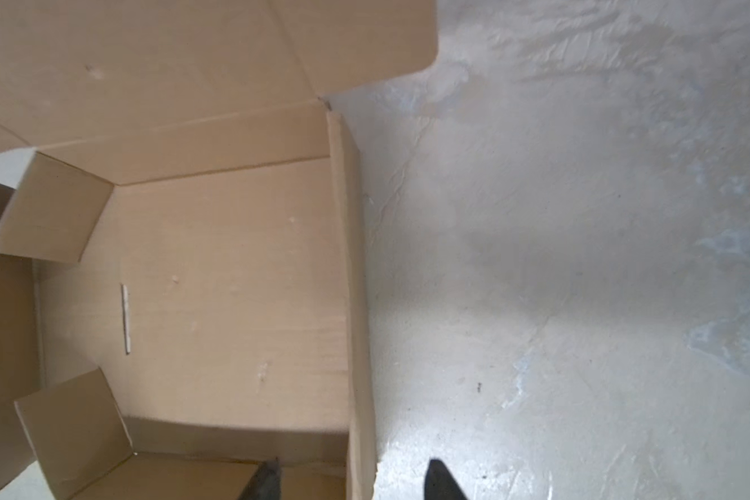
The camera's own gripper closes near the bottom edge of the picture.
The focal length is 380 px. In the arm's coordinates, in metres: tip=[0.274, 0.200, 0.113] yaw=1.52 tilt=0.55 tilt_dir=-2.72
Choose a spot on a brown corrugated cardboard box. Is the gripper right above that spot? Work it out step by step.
Brown corrugated cardboard box: at (171, 255)
Spot straight below the gripper: (400, 381)
Offset right in the picture ≈ -0.132 m
Offset up in the picture ≈ 0.061 m
Picture right, in the arm's axes = (cos(yaw), sin(yaw)) = (cos(1.52), sin(1.52)) = (0.051, 0.999)
Picture up, in the arm's axes = (-sin(yaw), cos(yaw)) = (-0.999, 0.051)
Move = offset right × picture right + offset up × picture up = -0.132 × (0.051, 0.999) + 0.061 × (-0.999, 0.051) = (-0.068, -0.129) m
New position = tip + move = (0.274, 0.200) + (-0.068, -0.129) = (0.206, 0.071) m
Length of the move = √((-0.068)² + (-0.129)²) = 0.146 m
Lined up (within 0.02 m)? 0.146 ≥ 0.02, so no
